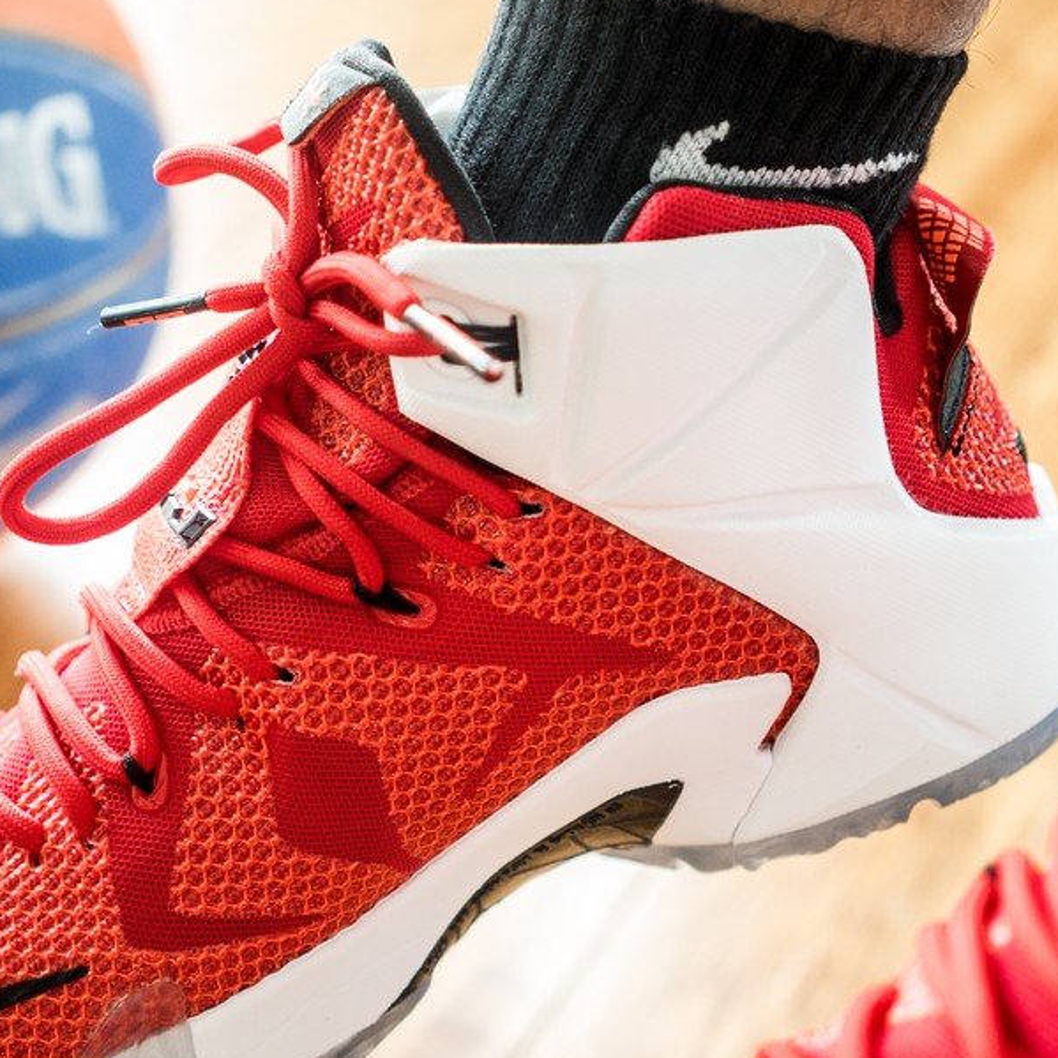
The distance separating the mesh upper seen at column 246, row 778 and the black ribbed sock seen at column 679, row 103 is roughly 16cm.
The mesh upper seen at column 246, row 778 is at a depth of 54cm.
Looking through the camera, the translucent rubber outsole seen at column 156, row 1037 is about 54cm away.
